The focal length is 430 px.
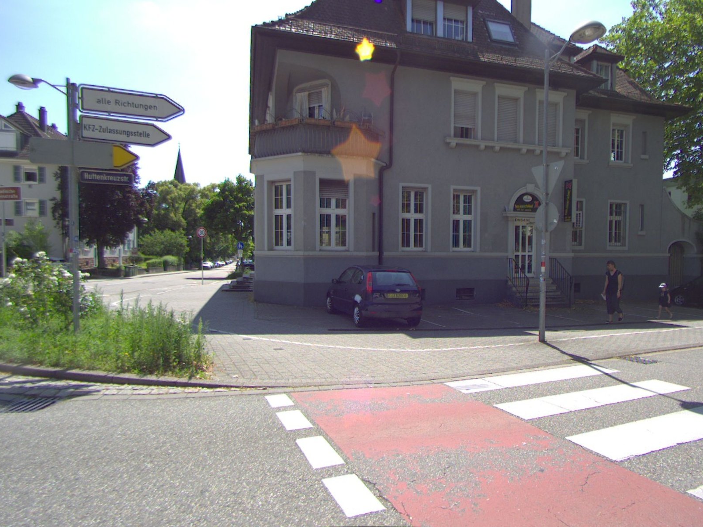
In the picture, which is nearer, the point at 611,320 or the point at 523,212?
the point at 611,320

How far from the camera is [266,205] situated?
1457 cm

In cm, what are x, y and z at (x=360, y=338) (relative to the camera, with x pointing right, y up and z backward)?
(19, -141, -839)

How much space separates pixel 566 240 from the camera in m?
17.0

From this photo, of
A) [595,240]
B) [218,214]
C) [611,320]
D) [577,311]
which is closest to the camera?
[611,320]

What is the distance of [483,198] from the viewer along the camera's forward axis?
16.0 m

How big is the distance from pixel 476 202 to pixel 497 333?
25.5 ft

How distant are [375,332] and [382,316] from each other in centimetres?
254

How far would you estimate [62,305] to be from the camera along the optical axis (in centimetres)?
731

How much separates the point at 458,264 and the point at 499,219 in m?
2.39

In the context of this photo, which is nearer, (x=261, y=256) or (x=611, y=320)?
(x=611, y=320)

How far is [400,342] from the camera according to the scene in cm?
808

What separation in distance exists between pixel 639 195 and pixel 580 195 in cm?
344

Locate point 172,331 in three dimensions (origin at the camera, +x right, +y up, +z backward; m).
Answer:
(-2.47, -0.90, -6.12)

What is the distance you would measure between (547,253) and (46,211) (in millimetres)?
44011

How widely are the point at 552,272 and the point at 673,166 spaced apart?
14352 mm

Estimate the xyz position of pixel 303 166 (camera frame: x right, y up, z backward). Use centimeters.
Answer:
(-148, 293, -1369)

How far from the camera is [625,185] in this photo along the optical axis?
767 inches

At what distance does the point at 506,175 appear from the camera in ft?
53.3

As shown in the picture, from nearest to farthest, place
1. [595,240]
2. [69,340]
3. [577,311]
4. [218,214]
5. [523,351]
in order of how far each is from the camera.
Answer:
[69,340]
[523,351]
[577,311]
[595,240]
[218,214]

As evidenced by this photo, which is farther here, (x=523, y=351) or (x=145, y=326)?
(x=523, y=351)

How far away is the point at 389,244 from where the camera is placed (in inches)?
598

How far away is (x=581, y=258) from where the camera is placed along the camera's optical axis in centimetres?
1906
